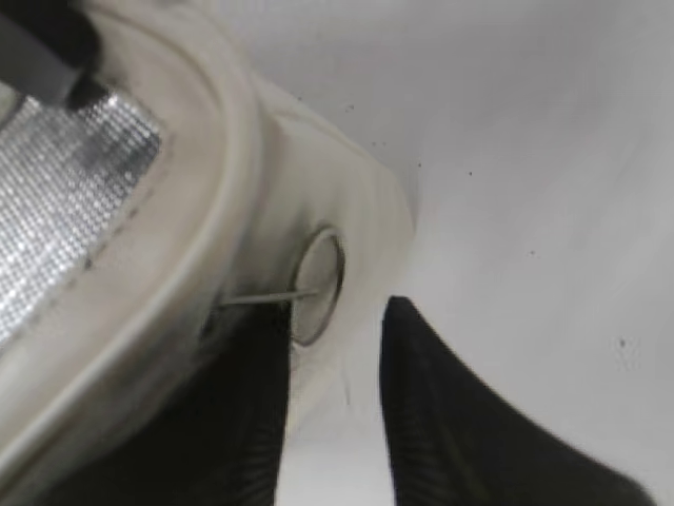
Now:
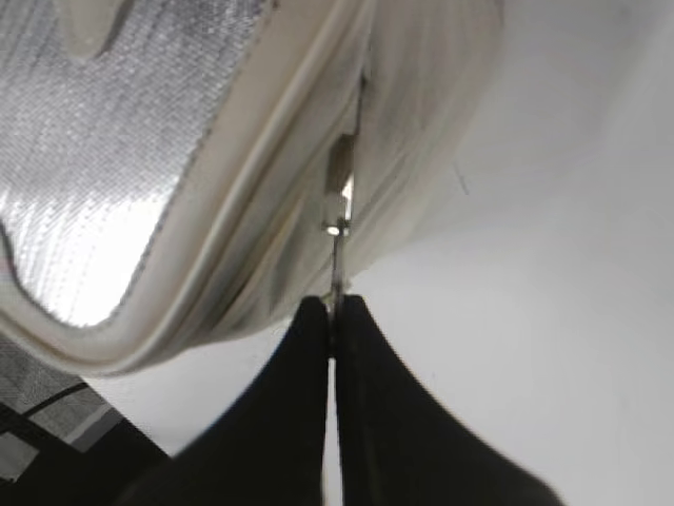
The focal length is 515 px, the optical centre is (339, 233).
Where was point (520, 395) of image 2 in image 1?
out of view
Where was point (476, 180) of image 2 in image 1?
[363, 396]
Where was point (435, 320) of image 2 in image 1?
out of view
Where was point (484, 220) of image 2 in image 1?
[366, 445]
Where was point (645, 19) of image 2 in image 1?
[551, 271]
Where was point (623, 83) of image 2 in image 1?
[524, 331]
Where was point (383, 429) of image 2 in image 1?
on the gripper
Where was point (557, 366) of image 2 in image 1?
out of view
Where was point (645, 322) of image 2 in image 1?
out of view
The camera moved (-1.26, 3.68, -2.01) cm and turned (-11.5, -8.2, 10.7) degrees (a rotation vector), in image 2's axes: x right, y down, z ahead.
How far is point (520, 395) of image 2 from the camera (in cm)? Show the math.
Match in image 1: out of view, so can't triangulate
Estimated depth ~ 21.4 cm
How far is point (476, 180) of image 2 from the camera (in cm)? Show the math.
Match in image 1: (363, 396)
Lens distortion: small
With the camera's turn undone = (363, 396) rotated by (11.5, 8.2, -10.7) degrees = (455, 276)
Shift in y = 276 - 180 = 96 px
Pixels from centre = 276 - 233 = 43 px
Depth = (focal length * move down - pixels from centre * move ahead) / shift = (515 * 3.68 - 43 * (-2.01)) / 96 = (1895.2 - (-86.43)) / 96 = 1981.63 / 96 = 20.6 cm
